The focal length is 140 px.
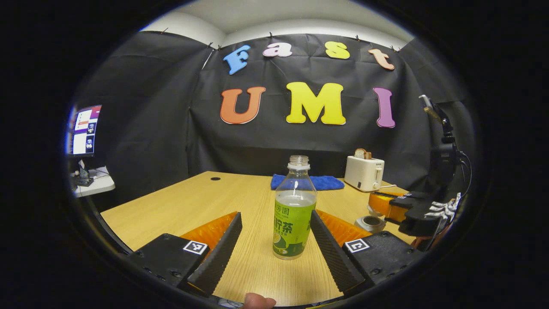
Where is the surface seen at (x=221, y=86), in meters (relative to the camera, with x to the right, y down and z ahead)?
(-0.352, -0.535, 0.759)

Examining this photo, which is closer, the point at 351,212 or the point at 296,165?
the point at 296,165

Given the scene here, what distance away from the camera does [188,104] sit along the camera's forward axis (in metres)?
0.73

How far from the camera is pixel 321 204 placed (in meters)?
0.39

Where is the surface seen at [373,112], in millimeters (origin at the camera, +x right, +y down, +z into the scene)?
(588, -301, 610)

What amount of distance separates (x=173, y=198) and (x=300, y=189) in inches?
16.74

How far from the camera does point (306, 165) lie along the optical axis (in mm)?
162

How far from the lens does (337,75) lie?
63.5cm

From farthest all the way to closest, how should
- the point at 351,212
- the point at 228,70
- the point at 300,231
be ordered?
the point at 228,70, the point at 351,212, the point at 300,231

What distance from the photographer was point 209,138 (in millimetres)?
748

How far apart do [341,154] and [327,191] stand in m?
0.26

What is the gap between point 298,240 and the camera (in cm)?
15.6

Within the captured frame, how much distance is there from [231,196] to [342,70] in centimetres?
98.9

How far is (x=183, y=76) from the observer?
2.135ft

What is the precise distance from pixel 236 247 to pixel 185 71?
3.817ft

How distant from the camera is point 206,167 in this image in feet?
2.54

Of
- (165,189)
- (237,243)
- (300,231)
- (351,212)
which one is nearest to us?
(300,231)

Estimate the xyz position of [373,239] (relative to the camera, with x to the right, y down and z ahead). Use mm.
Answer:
(72, 67, 61)

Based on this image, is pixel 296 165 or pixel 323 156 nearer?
pixel 296 165

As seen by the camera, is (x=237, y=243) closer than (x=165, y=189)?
Yes

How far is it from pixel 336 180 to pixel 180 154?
2.858ft

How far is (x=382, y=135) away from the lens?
0.62 meters

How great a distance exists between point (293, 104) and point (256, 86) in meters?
0.27
